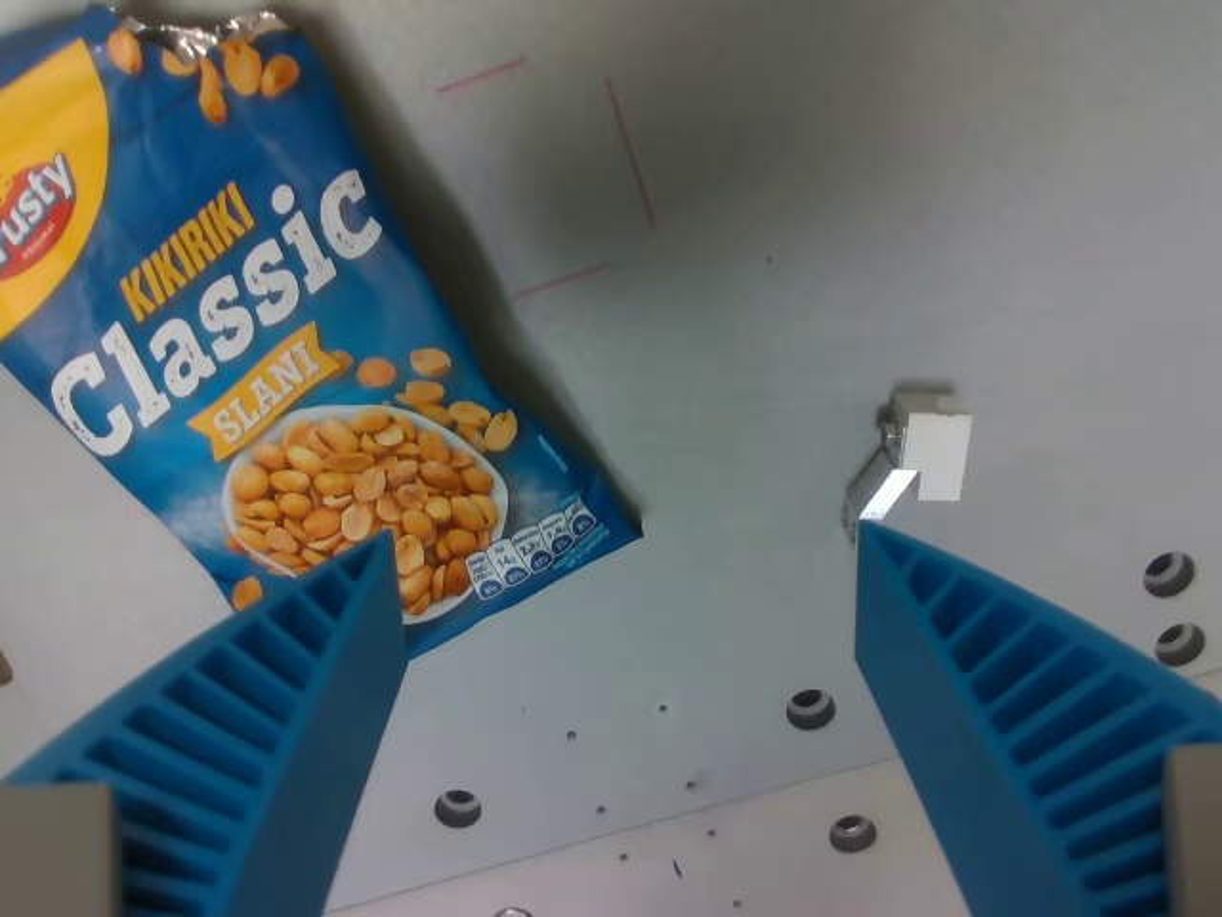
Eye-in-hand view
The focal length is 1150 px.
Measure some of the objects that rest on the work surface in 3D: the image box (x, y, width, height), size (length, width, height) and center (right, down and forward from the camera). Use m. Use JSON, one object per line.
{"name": "small white metal bracket", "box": [842, 390, 130, 154], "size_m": [0.055, 0.031, 0.023], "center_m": [0.100, 0.003, 0.391]}

